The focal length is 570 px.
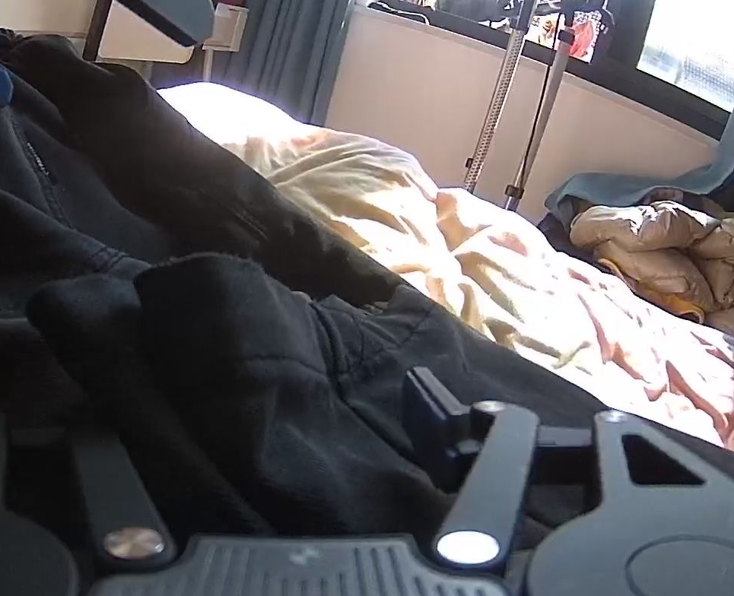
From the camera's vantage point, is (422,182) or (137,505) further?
(422,182)

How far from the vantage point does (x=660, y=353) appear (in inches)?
18.12

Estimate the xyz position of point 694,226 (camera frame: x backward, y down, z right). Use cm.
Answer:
(-108.1, -13.6, 71.8)

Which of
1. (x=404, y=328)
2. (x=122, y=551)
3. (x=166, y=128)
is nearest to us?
(x=122, y=551)

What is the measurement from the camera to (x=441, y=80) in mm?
1644

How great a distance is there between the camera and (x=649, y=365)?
44.1 cm

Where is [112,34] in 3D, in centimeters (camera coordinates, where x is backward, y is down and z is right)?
(-110.6, -60.1, -57.7)

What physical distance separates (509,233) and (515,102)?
119.1cm

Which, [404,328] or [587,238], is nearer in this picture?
[404,328]

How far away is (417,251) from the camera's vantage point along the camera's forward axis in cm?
43.4

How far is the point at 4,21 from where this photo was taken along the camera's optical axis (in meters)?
0.90

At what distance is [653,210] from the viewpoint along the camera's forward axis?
110.2 cm

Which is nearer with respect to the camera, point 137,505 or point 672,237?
point 137,505

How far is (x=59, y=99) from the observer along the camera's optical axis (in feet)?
1.00

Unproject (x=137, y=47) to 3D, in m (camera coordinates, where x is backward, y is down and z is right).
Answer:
(-1.187, -0.598, -0.544)

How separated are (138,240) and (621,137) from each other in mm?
1579

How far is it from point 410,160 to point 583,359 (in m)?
0.26

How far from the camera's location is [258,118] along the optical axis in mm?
584

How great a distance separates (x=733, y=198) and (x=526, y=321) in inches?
51.96

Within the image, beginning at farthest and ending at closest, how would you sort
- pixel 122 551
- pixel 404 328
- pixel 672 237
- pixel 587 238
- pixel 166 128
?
pixel 587 238
pixel 672 237
pixel 166 128
pixel 404 328
pixel 122 551

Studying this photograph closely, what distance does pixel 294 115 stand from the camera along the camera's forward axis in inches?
69.52

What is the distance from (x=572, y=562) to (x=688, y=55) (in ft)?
6.26

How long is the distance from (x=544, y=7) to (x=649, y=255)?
0.63m
